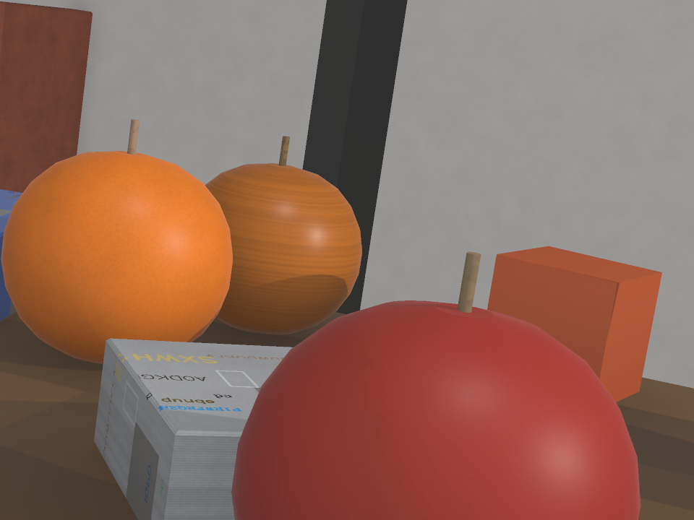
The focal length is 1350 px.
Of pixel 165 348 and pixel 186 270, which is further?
pixel 186 270

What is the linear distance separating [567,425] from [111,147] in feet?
10.28

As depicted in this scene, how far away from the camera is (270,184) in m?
0.45

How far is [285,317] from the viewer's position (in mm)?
452

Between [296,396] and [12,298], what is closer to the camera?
[296,396]

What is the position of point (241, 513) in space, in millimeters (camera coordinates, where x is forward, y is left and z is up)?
(226, 18, -42)

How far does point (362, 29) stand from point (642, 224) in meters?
1.94

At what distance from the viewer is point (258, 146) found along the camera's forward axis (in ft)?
10.61

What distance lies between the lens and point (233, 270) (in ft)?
1.46

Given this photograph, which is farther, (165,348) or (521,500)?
(165,348)

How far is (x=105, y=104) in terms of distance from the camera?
325.7 cm

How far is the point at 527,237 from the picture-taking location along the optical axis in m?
3.20

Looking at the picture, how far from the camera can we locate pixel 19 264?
1.258 feet

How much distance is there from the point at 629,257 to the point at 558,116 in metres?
0.37

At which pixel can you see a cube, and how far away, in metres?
[583, 308], 0.434 metres

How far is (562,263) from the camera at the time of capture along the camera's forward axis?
1.478 feet

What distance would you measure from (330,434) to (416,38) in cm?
299.5

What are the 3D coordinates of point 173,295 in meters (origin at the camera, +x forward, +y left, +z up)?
(0.382, 0.049, -0.010)
